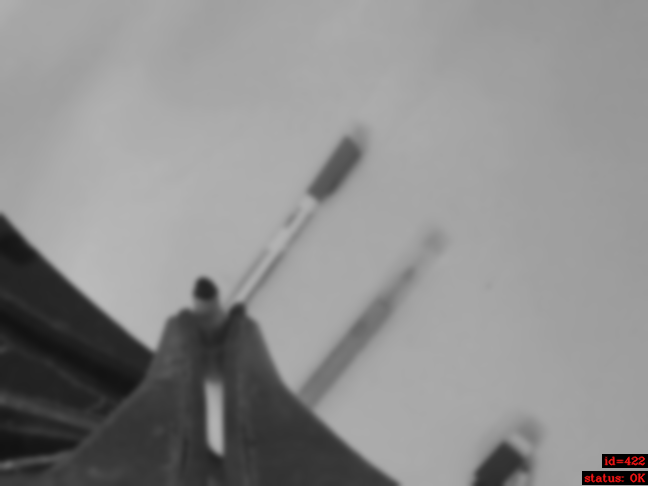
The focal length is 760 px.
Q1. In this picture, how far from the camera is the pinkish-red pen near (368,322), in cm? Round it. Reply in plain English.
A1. The camera is 43cm from the pinkish-red pen near (368,322).

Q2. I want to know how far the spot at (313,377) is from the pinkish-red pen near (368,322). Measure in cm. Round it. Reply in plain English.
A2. I get 4cm.

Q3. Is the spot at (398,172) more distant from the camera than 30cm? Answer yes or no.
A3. yes

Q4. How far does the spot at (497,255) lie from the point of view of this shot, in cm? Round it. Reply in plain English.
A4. Estimated at 42cm.

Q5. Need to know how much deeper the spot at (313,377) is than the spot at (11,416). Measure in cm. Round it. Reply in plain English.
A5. 26cm more distance.

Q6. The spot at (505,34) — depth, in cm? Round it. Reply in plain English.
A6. About 46cm from the camera.

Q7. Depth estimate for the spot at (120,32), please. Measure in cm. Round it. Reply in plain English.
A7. Its depth is about 56cm.

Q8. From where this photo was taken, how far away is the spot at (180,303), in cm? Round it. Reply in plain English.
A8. About 47cm.

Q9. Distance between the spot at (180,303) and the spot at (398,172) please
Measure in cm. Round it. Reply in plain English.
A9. It comes to 16cm.

